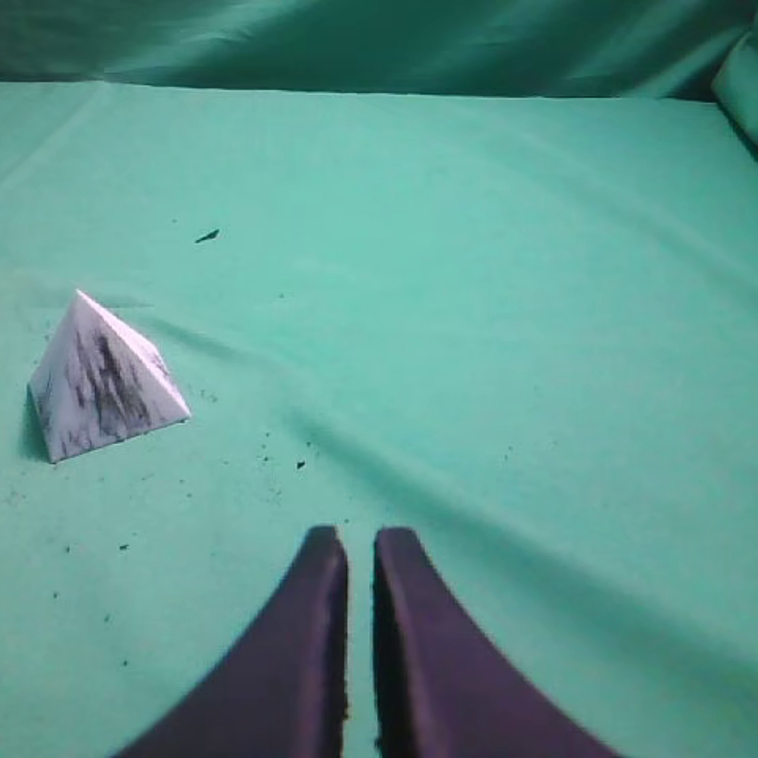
Can I get the width of the pyramid? I need it in m.

approx. 0.057 meters

